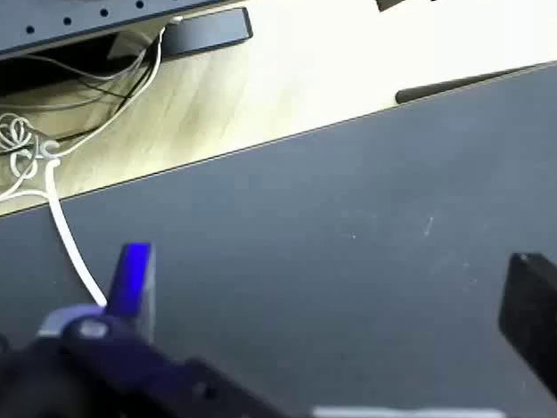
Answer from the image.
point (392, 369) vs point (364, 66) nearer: point (392, 369)
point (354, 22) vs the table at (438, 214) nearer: the table at (438, 214)
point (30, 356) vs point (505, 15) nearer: point (30, 356)
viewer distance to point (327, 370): 0.752 metres
